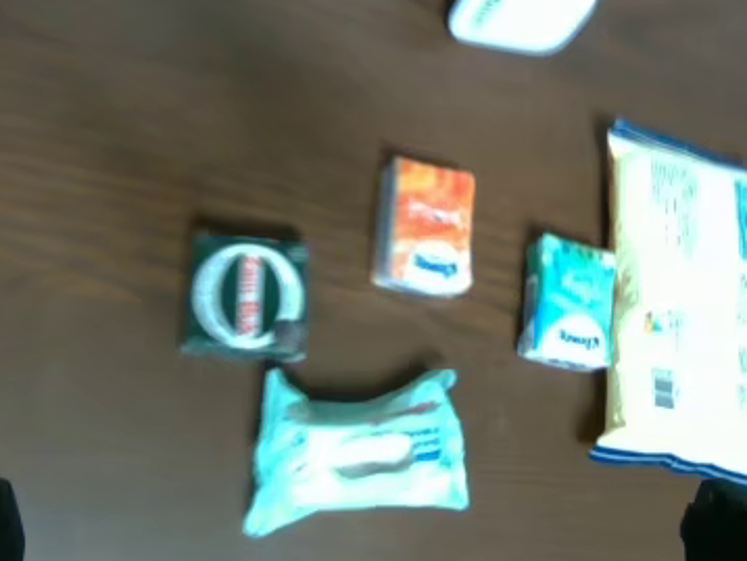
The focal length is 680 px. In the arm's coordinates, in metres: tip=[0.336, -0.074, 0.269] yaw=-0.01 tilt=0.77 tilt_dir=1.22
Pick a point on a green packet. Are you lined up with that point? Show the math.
Green packet: pixel (247, 286)
Spot straight below the gripper: (178, 471)
Gap right in the picture ≈ 0.027 m
Gap up in the picture ≈ 0.094 m
Picture right, in the arm's axes = (cos(yaw), sin(yaw)) = (cos(-0.01), sin(-0.01)) = (1.000, -0.010)
Picture up, in the arm's axes = (-sin(yaw), cos(yaw)) = (0.010, 1.000)
Move = gap right · picture right + gap up · picture up = 0.027 · (1.000, -0.010) + 0.094 · (0.010, 1.000) = (0.028, 0.094) m
Goal = tip + move = (0.336, -0.074) + (0.028, 0.094) = (0.364, 0.020) m
Length of the move = √(0.028² + 0.094²) = 0.098 m
Lined up (within 0.02 m)? 0.098 ≥ 0.02, so no
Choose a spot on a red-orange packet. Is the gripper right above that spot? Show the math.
Red-orange packet: pixel (422, 224)
Spot straight below the gripper: (178, 471)
Gap right in the picture ≈ 0.124 m
Gap up in the picture ≈ 0.136 m
Picture right, in the arm's axes = (cos(yaw), sin(yaw)) = (cos(-0.01), sin(-0.01)) = (1.000, -0.010)
Picture up, in the arm's axes = (-sin(yaw), cos(yaw)) = (0.010, 1.000)
Move = gap right · picture right + gap up · picture up = 0.124 · (1.000, -0.010) + 0.136 · (0.010, 1.000) = (0.125, 0.135) m
Goal = tip + move = (0.336, -0.074) + (0.125, 0.135) = (0.461, 0.061) m
Length of the move = √(0.125² + 0.135²) = 0.184 m
Lined up (within 0.02 m)? 0.184 ≥ 0.02, so no
